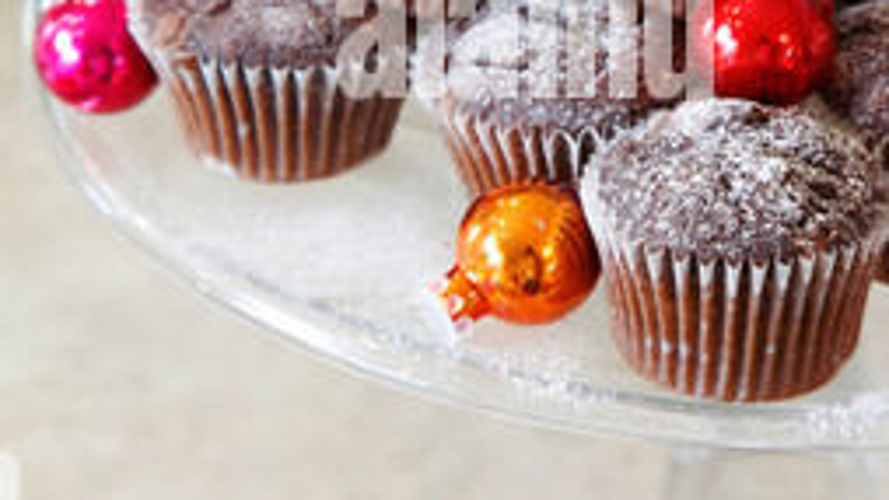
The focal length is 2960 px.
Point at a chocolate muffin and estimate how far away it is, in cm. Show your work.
Position in the image: (740, 246)
Edges: (729, 103), (750, 400)
Apparent span = √((750 − 729)² + (400 − 103)²) = 298 px
Physical span ≈ 6.6 cm
Distance from the camera = focal length × physical span / apparent span = 2960 × 6.6 / 298 = 65.6 cm
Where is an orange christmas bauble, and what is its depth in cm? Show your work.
Position in the image: (523, 256)
Edges: (446, 309), (582, 211)
Apparent span = √((582 − 446)² + (309 − 211)²) = 168 px
Physical span ≈ 3.7 cm
Distance from the camera = focal length × physical span / apparent span = 2960 × 3.7 / 168 = 65.2 cm
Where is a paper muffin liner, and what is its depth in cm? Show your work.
Position in the image: (736, 312)
Edges: (607, 302), (862, 319)
Apparent span = √((862 − 607)² + (319 − 302)²) = 256 px
Physical span ≈ 5.7 cm
Distance from the camera = focal length × physical span / apparent span = 2960 × 5.7 / 256 = 65.9 cm
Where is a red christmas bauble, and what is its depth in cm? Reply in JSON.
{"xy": [775, 26], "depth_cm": 65.4}
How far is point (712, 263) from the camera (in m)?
0.643
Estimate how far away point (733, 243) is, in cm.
64.2
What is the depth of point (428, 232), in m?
0.703
